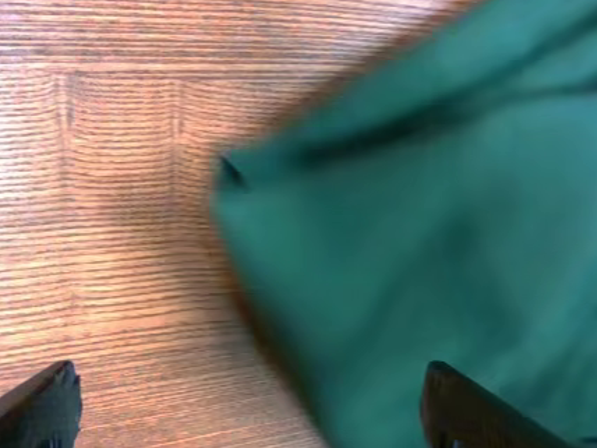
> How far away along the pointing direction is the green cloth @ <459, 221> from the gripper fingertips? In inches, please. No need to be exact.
5
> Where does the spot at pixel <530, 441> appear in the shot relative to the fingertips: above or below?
below
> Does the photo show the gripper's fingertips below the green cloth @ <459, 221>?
yes
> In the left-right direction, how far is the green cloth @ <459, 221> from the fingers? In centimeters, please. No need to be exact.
right 9
